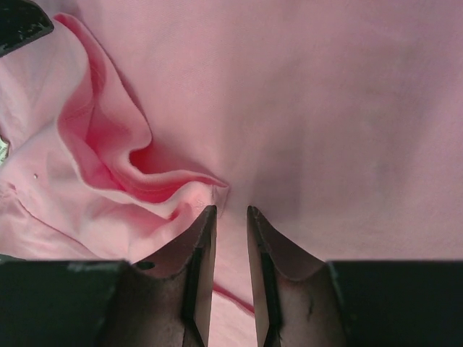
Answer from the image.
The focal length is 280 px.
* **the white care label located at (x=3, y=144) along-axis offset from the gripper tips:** 10cm
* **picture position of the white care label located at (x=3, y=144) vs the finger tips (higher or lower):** Higher
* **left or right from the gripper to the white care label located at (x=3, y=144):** Left
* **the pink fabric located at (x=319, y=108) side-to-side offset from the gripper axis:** Right: 4cm
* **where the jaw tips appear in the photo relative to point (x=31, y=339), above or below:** Above
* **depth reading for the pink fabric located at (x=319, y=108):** 12cm
